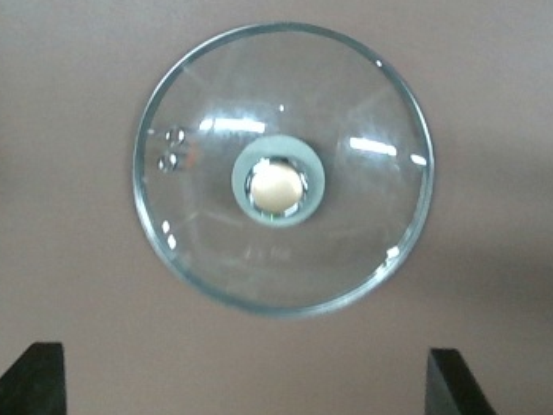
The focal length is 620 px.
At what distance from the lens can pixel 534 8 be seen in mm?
462

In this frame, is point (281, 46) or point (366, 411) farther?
point (366, 411)

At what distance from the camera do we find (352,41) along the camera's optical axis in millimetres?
472

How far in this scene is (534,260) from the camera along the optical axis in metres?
0.507

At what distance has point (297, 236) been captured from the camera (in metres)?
0.509

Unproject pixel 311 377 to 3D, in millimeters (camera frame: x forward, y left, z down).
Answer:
(537, -30, 144)

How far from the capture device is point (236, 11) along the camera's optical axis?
0.471m

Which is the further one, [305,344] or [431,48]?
[305,344]

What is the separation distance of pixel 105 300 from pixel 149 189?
0.341 feet

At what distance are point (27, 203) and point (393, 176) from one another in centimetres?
30.2

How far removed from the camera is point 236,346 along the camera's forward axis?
533 millimetres

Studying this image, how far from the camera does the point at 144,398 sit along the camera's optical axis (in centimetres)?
54.7

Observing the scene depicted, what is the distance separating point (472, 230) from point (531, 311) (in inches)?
3.39

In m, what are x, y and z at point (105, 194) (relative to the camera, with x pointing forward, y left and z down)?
(0.508, 0.140, -0.012)

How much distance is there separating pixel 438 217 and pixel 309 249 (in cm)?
10.8

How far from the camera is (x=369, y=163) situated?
493 mm

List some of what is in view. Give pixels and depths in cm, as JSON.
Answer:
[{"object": "lid", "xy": [366, 222], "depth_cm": 50.5}]
